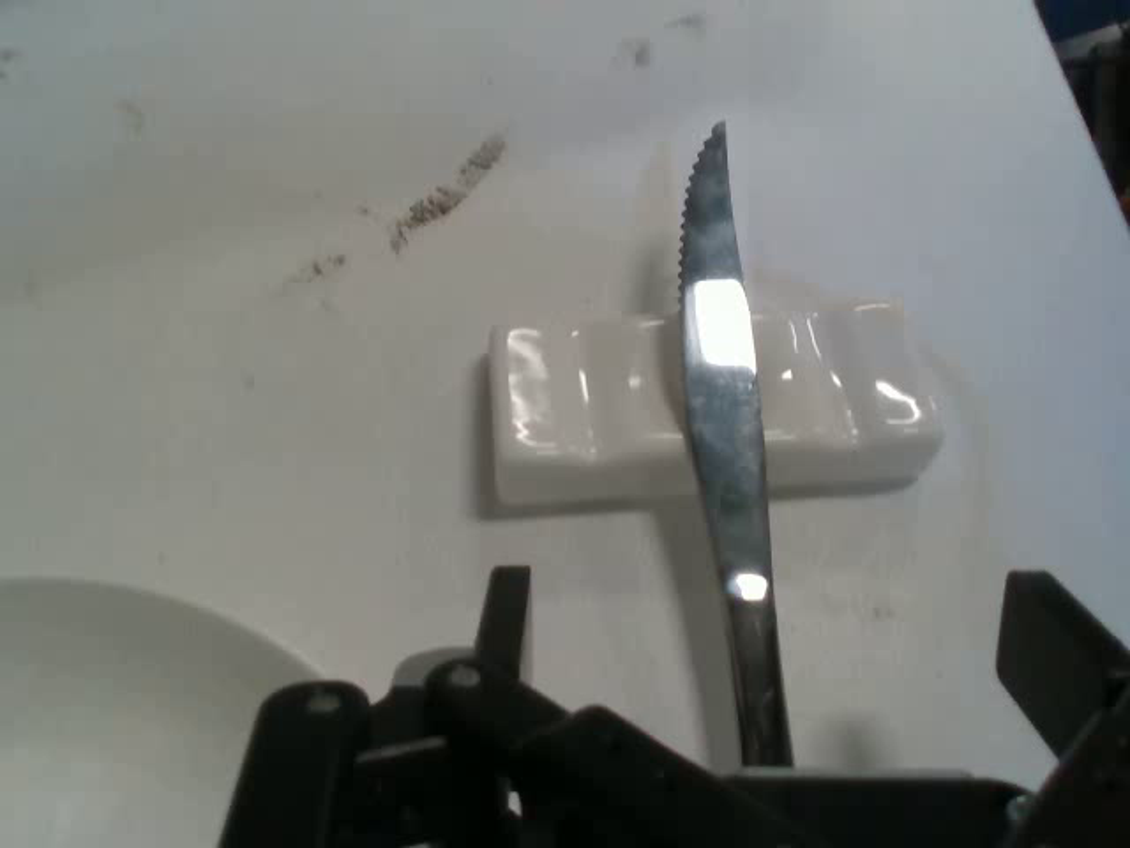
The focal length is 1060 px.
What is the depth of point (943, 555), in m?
0.256
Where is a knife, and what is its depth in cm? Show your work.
Position in the image: (719, 373)
Edge pixels: (690, 449), (764, 443)
Apparent size = sqrt((764 - 690)^2 + (449 - 443)^2) = 74 px
True size: about 1.7 cm
Depth = focal length * true size / apparent size = 1060 * 1.7 / 74 = 24.4 cm
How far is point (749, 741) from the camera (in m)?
0.223
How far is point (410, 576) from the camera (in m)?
0.245
